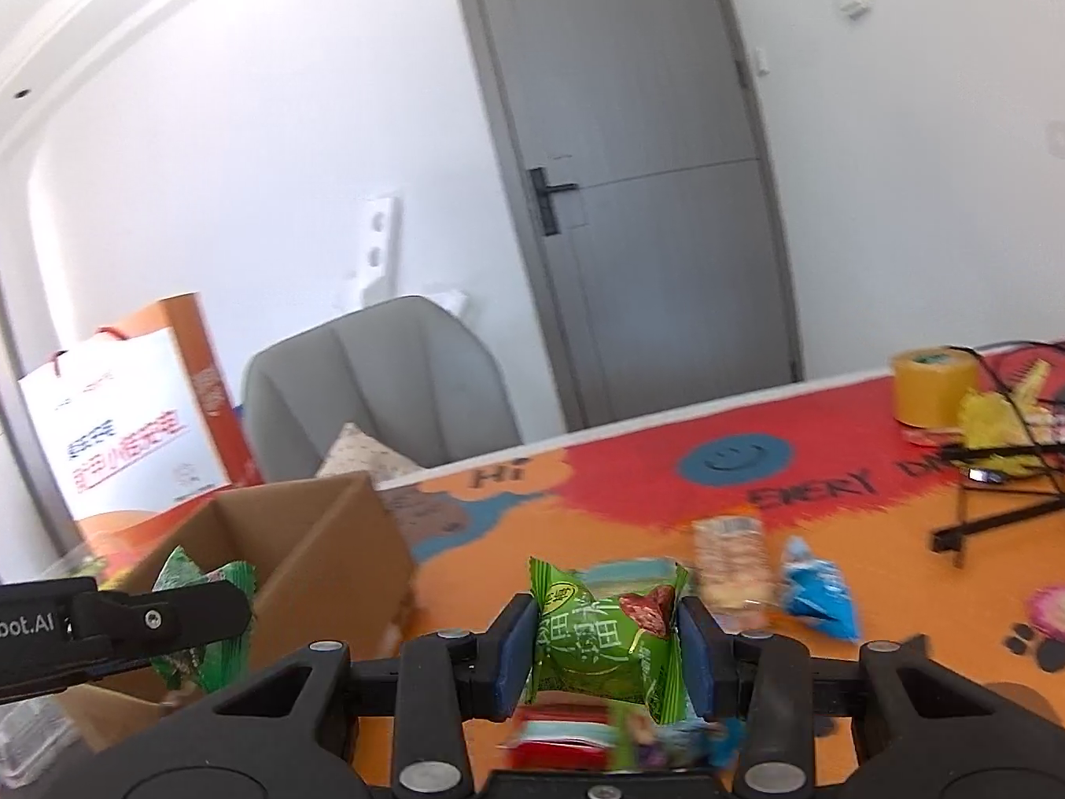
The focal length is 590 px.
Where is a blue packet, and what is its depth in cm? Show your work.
Pixel: (816, 595)
Endpoints: (801, 618), (839, 569)
Apparent size = sqrt((839 - 801)^2 + (618 - 569)^2) = 62 px
Physical size: about 2.9 cm
Depth = focal length * physical size / apparent size = 590 * 2.9 / 62 = 27.6 cm
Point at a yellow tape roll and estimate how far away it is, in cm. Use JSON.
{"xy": [930, 379], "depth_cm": 41.1}
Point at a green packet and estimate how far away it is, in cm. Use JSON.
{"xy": [607, 638], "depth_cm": 12.5}
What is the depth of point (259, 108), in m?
1.510
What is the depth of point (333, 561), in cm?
28.1
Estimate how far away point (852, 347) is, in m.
1.525
